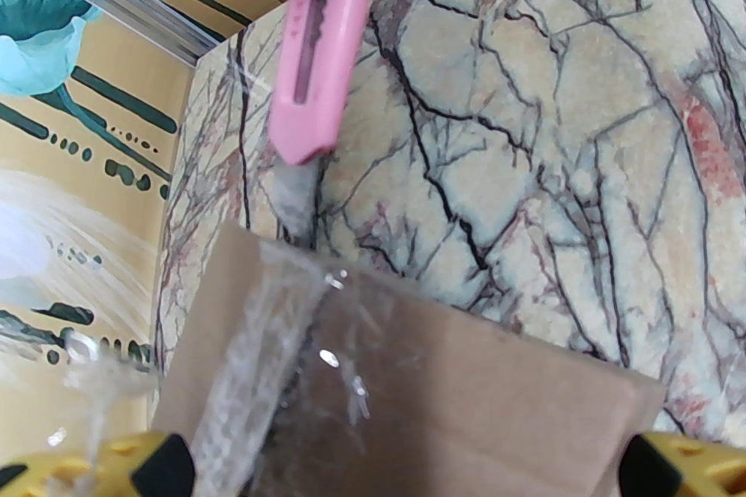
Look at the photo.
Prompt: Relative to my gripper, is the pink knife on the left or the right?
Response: Left

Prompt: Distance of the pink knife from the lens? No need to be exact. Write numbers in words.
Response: One hundred twenty-two millimetres

